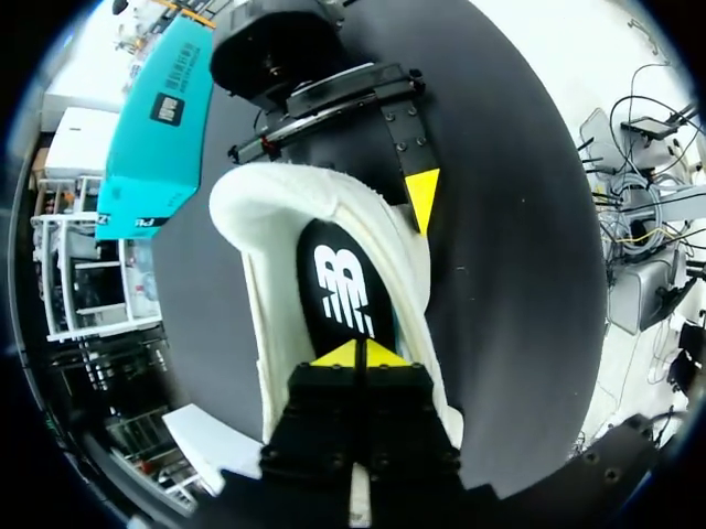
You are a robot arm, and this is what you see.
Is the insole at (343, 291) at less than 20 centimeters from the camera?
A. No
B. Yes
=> B
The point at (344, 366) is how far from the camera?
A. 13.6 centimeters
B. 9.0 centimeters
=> B
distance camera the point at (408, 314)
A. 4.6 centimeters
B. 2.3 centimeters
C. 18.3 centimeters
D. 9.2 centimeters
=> D
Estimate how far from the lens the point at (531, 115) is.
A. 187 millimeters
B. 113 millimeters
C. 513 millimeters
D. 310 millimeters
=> B
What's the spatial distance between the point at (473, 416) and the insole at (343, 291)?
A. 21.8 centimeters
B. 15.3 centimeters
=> B
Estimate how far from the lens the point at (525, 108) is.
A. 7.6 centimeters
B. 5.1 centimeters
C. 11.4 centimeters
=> C
